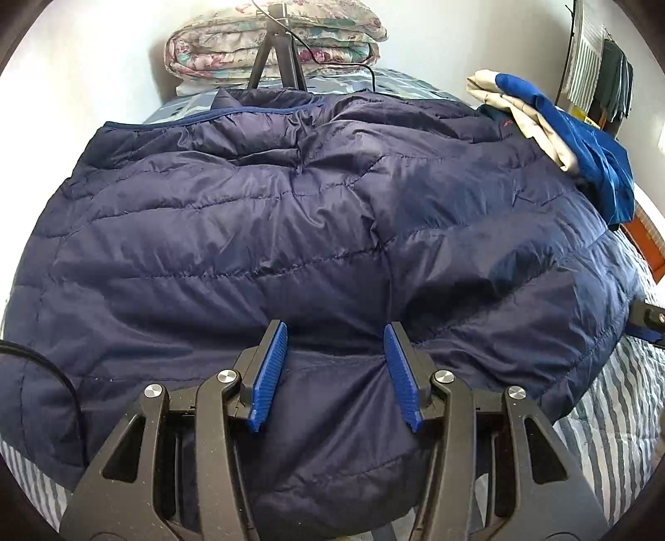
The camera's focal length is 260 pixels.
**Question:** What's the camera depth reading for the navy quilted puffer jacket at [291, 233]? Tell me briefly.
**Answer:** I'd say 13.3 cm.

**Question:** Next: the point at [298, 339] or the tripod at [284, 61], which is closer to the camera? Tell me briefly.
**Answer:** The point at [298, 339].

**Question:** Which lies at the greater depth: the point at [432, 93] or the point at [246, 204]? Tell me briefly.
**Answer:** Probably the point at [432, 93].

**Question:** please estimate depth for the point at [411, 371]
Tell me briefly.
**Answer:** 8.1 cm or so.

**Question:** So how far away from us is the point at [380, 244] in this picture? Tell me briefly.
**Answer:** Around 13.2 cm.

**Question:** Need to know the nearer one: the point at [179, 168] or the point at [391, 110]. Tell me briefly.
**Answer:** The closer one is the point at [179, 168].

